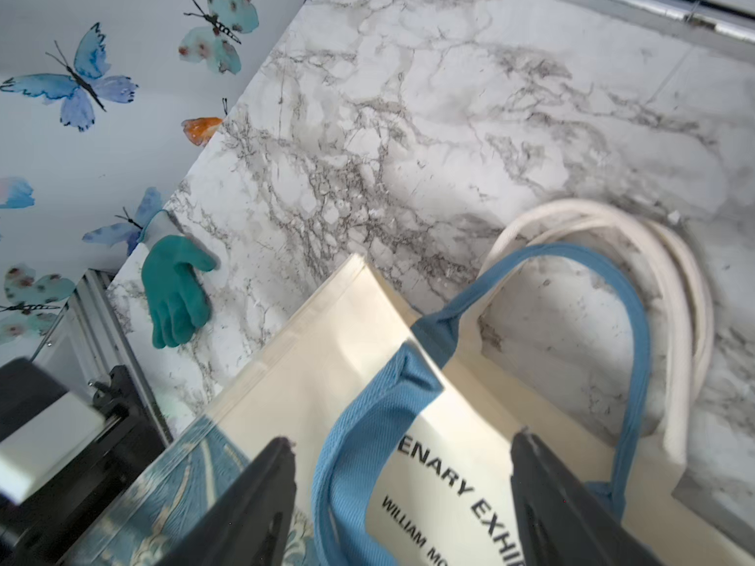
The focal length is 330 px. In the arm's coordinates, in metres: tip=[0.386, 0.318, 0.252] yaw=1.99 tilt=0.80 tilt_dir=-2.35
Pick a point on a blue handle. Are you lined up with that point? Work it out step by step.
Blue handle: at (640, 333)
Going straight down, the gripper lands at: (484, 396)
Gap right in the picture ≈ 0.131 m
Gap up in the picture ≈ 0.051 m
Picture right, in the arm's axes = (cos(yaw), sin(yaw)) = (cos(1.99), sin(1.99)) = (-0.407, 0.913)
Picture up, in the arm's axes = (-sin(yaw), cos(yaw)) = (-0.913, -0.407)
Move = gap right × picture right + gap up × picture up = 0.131 × (-0.407, 0.913) + 0.051 × (-0.913, -0.407) = (-0.100, 0.099) m
New position = tip + move = (0.386, 0.318) + (-0.100, 0.099) = (0.286, 0.417) m
Length of the move = √((-0.100)² + 0.099²) = 0.141 m
Lined up (within 0.02 m)? 0.141 ≥ 0.02, so no
